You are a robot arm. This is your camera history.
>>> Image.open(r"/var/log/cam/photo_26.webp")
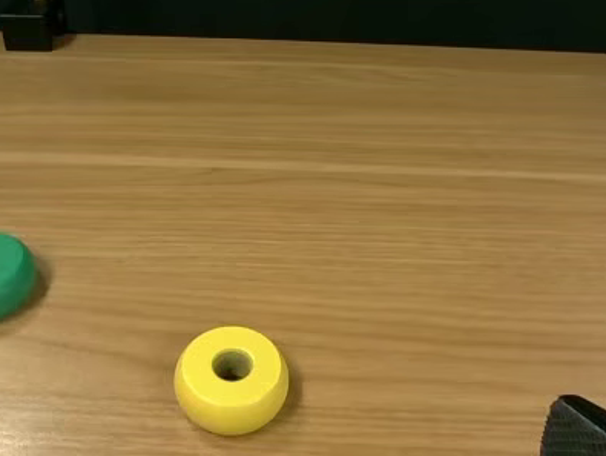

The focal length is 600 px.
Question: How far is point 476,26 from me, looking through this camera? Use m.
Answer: 0.667

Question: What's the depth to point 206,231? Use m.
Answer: 0.354

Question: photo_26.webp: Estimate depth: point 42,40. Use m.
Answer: 0.539

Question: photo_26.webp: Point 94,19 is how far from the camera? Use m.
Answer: 0.682

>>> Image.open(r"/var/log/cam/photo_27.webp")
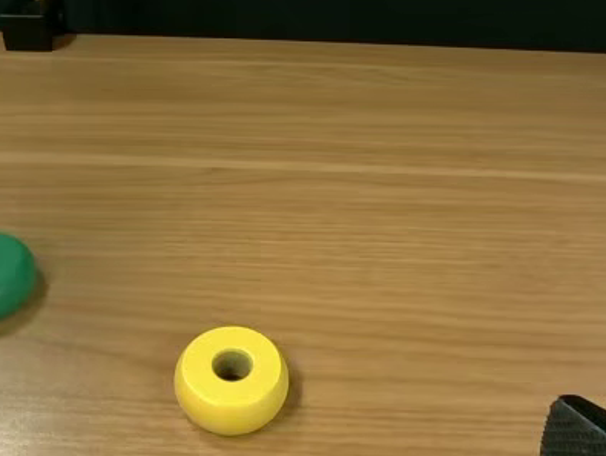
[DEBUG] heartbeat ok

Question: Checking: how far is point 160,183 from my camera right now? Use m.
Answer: 0.389

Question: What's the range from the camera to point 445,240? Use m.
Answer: 0.363

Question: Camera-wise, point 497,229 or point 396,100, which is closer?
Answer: point 497,229

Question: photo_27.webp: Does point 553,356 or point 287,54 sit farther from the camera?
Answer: point 287,54

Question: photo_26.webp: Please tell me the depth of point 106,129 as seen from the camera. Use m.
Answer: 0.439

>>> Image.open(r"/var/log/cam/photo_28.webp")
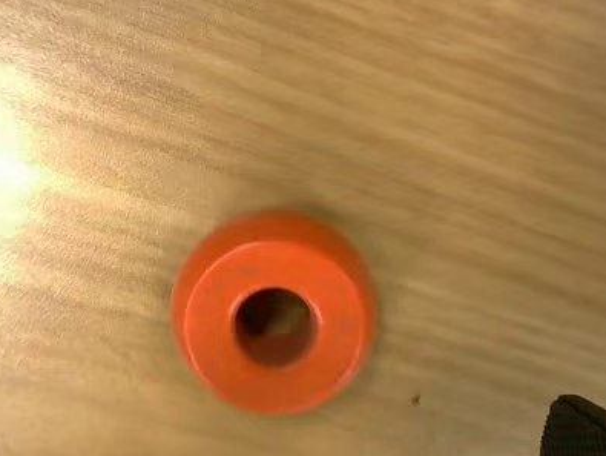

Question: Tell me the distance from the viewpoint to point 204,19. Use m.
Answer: 0.126

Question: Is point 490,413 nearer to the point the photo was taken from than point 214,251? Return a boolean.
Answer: false

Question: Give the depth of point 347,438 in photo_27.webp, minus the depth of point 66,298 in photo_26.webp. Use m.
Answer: -0.048

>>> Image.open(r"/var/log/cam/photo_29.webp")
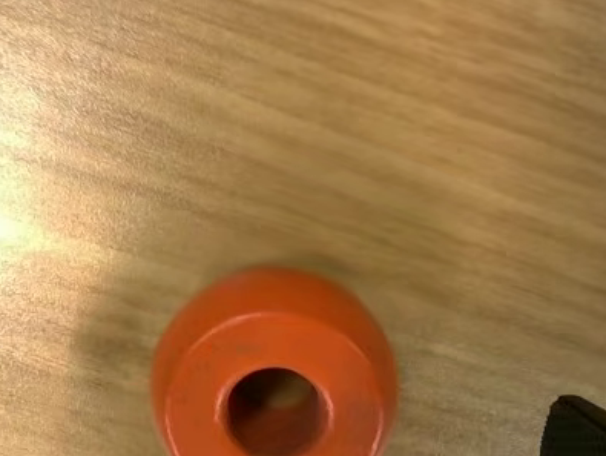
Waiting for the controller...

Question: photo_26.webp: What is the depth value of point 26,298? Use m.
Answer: 0.292

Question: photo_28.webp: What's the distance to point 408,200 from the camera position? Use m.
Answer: 0.137

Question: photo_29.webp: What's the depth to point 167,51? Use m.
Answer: 0.104

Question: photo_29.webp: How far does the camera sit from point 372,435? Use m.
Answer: 0.100

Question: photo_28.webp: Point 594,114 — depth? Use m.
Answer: 0.136

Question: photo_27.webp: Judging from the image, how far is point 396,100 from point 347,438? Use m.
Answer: 0.323

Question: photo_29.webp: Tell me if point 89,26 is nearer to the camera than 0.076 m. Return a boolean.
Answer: false

